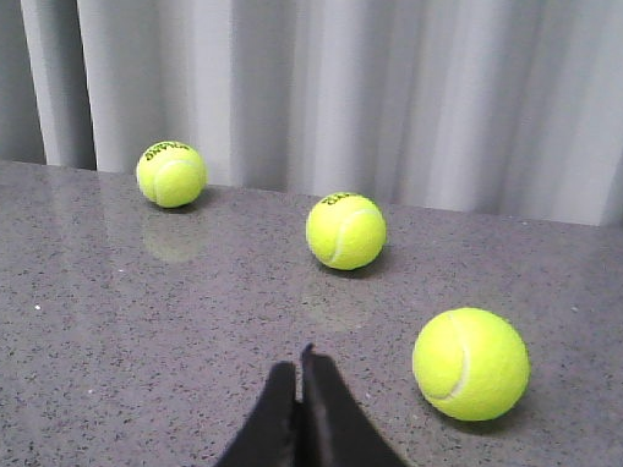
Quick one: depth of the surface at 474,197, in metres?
0.656 m.
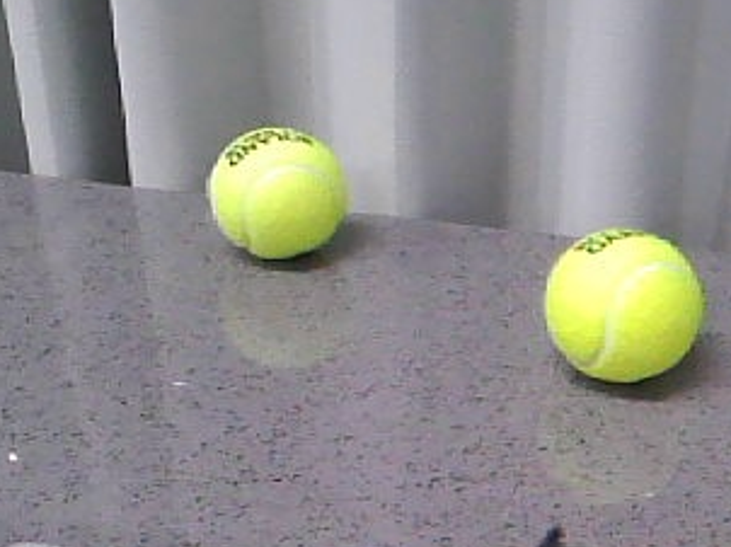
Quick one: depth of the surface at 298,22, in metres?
0.687 m.
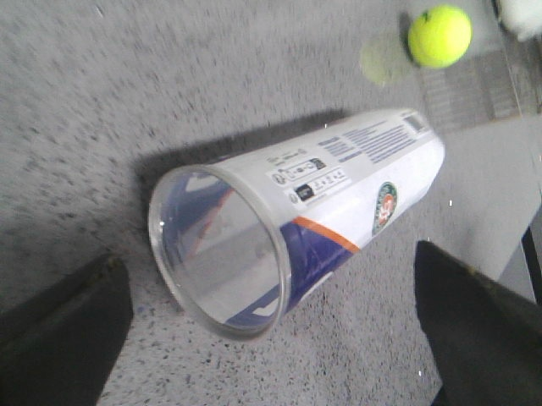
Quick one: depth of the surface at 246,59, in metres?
0.267 m.
